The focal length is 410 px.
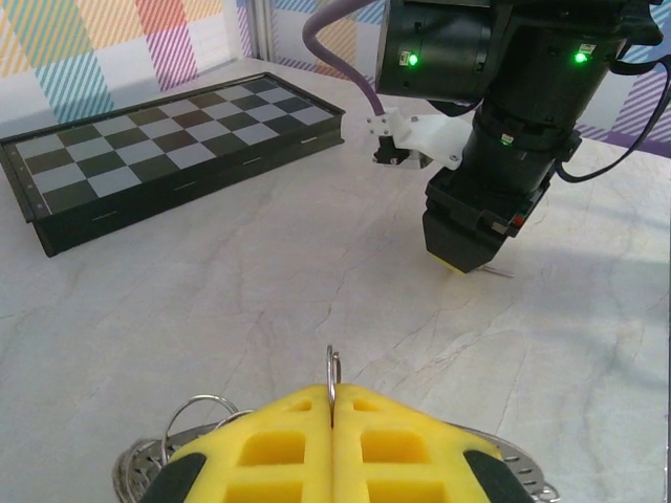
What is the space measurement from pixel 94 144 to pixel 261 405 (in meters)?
0.35

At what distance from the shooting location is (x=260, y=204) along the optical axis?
43.5 cm

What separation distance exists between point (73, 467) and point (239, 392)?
103 millimetres

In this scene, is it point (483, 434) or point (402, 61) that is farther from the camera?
point (483, 434)

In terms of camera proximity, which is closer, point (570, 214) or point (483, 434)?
point (483, 434)

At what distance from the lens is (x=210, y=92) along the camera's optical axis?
553 millimetres

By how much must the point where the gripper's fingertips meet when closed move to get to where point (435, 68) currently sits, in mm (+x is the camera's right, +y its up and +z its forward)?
(55, 131, 121)

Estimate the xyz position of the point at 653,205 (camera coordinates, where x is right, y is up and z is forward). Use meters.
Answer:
(0.352, 0.051, 0.442)

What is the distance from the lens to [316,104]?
1.737 feet

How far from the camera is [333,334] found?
314 mm

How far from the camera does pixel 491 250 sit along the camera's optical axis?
0.29 m

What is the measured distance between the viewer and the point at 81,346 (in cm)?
30.3

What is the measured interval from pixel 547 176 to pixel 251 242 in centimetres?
25.4

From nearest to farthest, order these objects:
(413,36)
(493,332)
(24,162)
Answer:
(413,36) < (493,332) < (24,162)

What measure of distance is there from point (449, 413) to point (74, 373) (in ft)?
0.85

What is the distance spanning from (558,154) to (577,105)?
0.03 m

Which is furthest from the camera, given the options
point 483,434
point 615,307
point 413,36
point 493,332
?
point 615,307

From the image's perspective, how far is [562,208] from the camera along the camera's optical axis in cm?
43.7

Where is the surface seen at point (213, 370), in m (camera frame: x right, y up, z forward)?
(-0.082, -0.083, 0.290)

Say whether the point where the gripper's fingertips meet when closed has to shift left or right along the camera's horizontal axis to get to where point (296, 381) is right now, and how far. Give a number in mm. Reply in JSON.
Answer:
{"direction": "left", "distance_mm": 24}

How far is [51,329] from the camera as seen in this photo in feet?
1.03

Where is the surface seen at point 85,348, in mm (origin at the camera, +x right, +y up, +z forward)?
(-180, -71, 301)

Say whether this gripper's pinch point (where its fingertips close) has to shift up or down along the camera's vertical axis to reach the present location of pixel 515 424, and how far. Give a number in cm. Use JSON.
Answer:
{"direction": "down", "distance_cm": 7.5}

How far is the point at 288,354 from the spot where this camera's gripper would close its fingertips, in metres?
0.21

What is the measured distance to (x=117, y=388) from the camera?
0.914 feet

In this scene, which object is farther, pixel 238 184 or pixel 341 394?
pixel 238 184

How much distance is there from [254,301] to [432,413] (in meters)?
0.16
